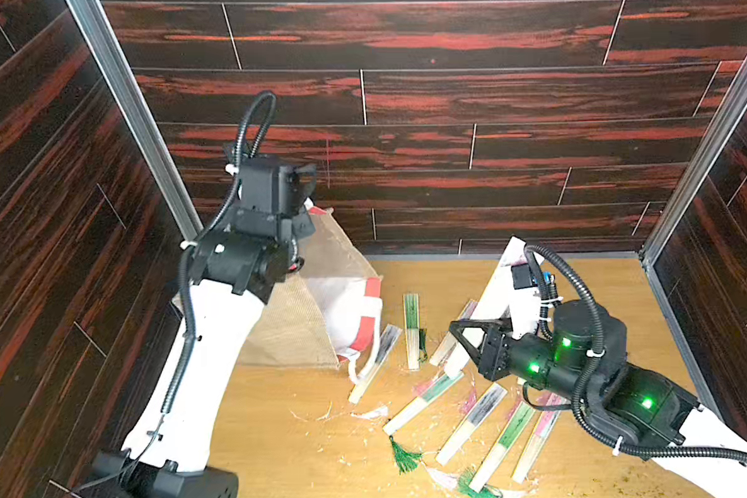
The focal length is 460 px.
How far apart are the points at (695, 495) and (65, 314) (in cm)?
113.6
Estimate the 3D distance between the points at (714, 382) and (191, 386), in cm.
103.9
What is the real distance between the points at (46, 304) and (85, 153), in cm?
27.6
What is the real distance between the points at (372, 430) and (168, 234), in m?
0.653
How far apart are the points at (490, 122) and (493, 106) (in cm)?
3.3
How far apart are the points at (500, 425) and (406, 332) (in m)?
0.290
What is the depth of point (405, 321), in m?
1.082
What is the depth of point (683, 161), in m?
1.042
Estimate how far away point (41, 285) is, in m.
0.700
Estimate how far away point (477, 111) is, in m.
0.920
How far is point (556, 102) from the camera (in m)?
0.912
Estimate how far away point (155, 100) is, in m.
0.919
